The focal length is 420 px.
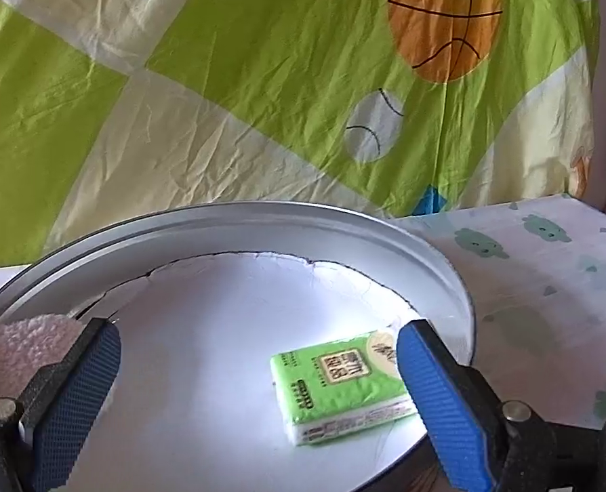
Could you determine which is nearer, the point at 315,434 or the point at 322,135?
the point at 315,434

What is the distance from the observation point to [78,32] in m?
0.264

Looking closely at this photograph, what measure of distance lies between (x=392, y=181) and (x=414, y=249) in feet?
0.570

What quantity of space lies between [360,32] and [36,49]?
28.4 centimetres

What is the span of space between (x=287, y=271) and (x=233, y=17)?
0.215m

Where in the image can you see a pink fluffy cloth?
(22, 345)

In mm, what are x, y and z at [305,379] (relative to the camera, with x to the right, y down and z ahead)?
(2, 64, 194)

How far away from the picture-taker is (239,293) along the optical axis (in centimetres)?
30.6

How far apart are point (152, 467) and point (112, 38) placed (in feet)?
0.998

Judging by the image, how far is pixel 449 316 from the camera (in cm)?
21.8

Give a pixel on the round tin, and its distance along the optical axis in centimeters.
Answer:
(226, 220), 32.3 centimeters

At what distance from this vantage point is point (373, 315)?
276 millimetres

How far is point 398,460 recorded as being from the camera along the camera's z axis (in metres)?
0.111

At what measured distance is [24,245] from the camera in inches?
14.00

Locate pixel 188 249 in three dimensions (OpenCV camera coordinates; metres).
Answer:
(-0.092, 0.003, 0.326)

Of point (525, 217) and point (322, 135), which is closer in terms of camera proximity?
point (322, 135)

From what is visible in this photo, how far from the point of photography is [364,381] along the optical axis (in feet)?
0.620

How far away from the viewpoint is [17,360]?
17.5 cm

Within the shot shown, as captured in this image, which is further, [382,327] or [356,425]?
[382,327]
